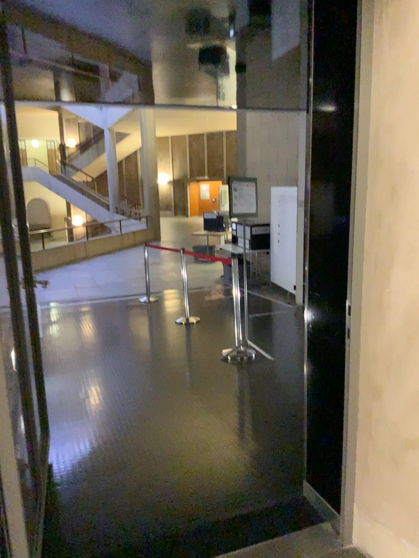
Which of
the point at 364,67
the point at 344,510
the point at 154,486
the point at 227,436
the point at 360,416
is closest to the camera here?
the point at 364,67

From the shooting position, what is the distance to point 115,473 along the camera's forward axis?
261 centimetres

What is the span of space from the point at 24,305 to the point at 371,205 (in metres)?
1.62

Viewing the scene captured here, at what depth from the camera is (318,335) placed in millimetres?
2158

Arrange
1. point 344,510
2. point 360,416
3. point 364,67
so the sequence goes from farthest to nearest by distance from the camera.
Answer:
point 344,510 > point 360,416 > point 364,67

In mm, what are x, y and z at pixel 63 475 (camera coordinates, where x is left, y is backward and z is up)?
(808, -2572, -1127)

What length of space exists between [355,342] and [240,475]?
1.18 meters

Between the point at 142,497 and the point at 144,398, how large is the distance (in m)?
1.20

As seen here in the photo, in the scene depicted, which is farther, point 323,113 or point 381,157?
point 323,113

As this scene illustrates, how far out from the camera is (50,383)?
2959 millimetres

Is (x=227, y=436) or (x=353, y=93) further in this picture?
(x=227, y=436)

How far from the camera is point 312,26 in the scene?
75.3 inches

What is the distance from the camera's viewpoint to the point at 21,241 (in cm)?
215

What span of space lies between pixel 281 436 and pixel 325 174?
1.76m

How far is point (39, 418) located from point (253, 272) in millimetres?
2787

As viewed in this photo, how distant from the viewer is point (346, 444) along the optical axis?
6.52ft

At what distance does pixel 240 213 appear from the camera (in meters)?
4.62

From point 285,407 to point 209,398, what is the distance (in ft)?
2.02

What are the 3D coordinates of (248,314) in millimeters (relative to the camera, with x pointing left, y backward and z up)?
(-407, -4680, -416)

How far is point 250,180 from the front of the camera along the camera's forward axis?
180 inches

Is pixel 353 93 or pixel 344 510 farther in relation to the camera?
pixel 344 510

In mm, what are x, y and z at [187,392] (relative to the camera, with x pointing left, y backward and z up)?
(170, -3768, -975)

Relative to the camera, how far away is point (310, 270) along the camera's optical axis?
2.20 m
